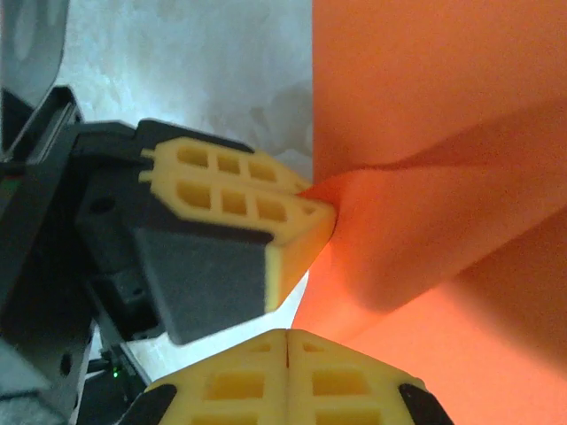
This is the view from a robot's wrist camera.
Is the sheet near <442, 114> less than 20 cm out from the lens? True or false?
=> true
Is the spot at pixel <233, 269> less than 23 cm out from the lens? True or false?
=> true
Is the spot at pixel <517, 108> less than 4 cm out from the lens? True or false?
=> false
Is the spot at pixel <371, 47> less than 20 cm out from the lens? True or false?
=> true
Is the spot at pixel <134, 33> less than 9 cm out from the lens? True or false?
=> false
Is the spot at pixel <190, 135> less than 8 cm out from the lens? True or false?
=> false
